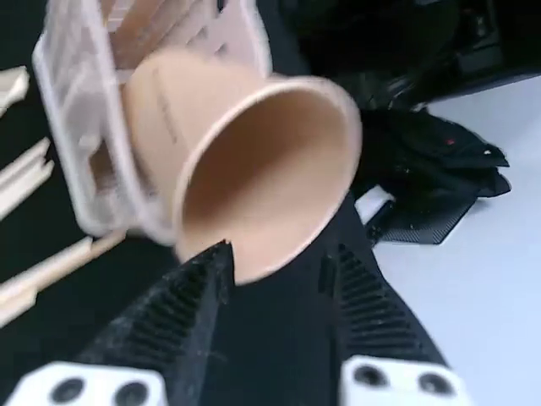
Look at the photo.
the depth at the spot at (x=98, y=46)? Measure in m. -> 0.190m.
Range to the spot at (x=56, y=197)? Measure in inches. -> About 10.8in from the camera.
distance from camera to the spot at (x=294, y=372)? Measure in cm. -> About 38.5cm.
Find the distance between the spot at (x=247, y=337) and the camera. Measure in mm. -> It's roughly 357mm from the lens.
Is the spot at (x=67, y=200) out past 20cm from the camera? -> yes
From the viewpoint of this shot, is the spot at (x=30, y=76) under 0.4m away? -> yes
